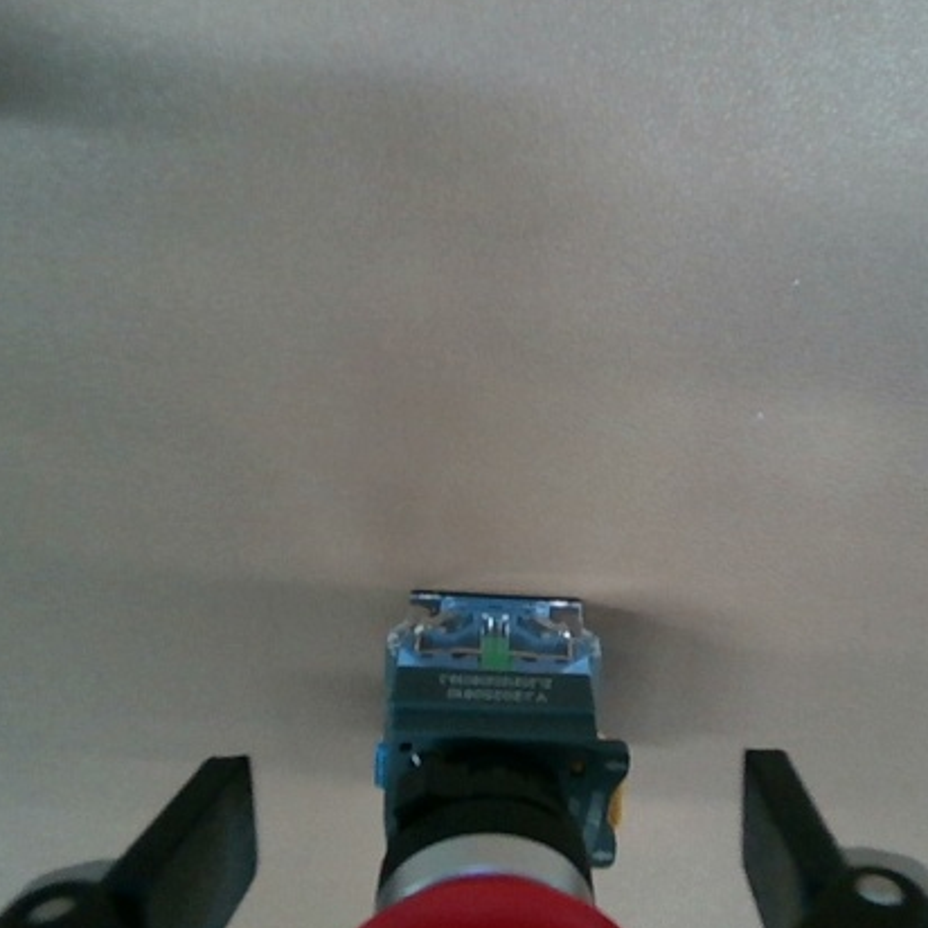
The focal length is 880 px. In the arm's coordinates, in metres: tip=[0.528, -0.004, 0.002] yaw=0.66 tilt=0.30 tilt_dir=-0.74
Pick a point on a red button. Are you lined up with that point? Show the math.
Red button: pixel (471, 926)
Where the gripper would land: (502, 713)
Gap right in the image ≈ -0.003 m
Gap up in the image ≈ 0.019 m (measured in the arm's xy plane; from this camera angle, the point appears below the landing spot)
Image right, in the arm's axes = (cos(yaw), sin(yaw)) = (cos(0.66), sin(0.66)) = (0.790, 0.613)
Image up, in the arm's axes = (-sin(yaw), cos(yaw)) = (-0.613, 0.790)
Move = gap right × image right + gap up × image up = -0.003 × (0.790, 0.613) + 0.019 × (-0.613, 0.790) = (-0.014, 0.013) m
Goal = tip + move = (0.528, -0.004) + (-0.014, 0.013) = (0.514, 0.009) m
Distance to move = √((-0.014)² + 0.013²) = 0.019 m
Lined up (within 0.02 m)? 0.019 < 0.02, so yes
